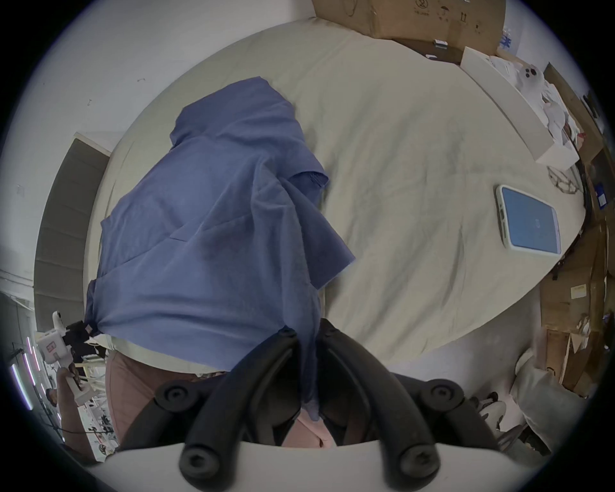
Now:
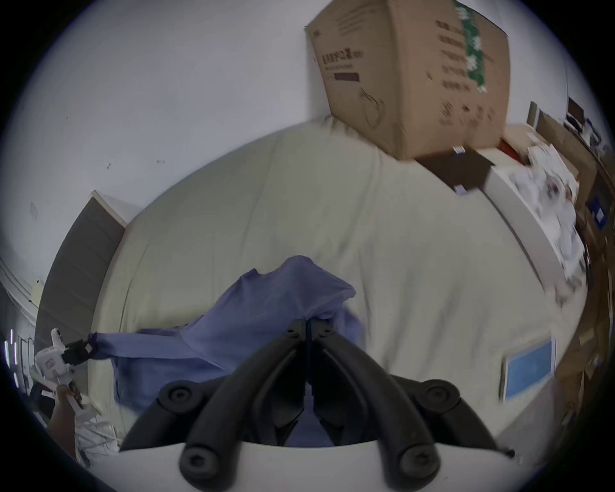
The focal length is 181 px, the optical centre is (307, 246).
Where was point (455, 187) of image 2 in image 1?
[426, 55]
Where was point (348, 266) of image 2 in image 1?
[302, 85]
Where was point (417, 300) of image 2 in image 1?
[371, 102]
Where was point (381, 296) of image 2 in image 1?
[331, 98]
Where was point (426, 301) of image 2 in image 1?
[382, 104]
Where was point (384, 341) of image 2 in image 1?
[332, 128]
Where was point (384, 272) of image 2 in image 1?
[337, 86]
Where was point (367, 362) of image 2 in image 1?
on the gripper
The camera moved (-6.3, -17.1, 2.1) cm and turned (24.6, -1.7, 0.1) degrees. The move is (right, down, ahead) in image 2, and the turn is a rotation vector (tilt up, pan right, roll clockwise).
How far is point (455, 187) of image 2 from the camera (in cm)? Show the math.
Same point in image 1: (426, 55)
Lens distortion: too large to triangulate
Depth by eye ~ 30.2 cm
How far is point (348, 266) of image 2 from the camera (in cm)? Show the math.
Same point in image 1: (302, 85)
Lens distortion: too large to triangulate
Depth by eye ~ 27.3 cm
